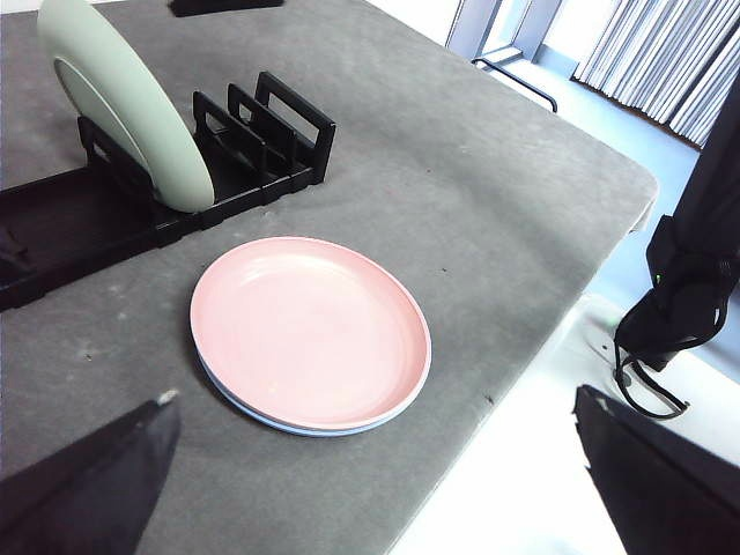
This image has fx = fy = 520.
Quick one: point (x=152, y=172) or point (x=303, y=213), which is farther out from the camera?
Point (x=303, y=213), by depth.
In this picture, how far from the camera is point (x=49, y=32)?
Depth: 393 millimeters.
Give me the depth of point (x=156, y=239).
Looks like 491 millimeters.
What distance is point (x=303, y=120) from the camera at?
It's about 711 millimeters away.
distance point (x=303, y=120) and point (x=655, y=413)
About 545 millimeters, straight-line.
From point (x=49, y=32), how far is point (x=156, y=239)?
Estimated: 182 millimeters.
what depth is point (x=384, y=522) at
It's about 376 millimeters away.
So how far away from us is point (x=655, y=413) in this picture?
About 521 millimeters.
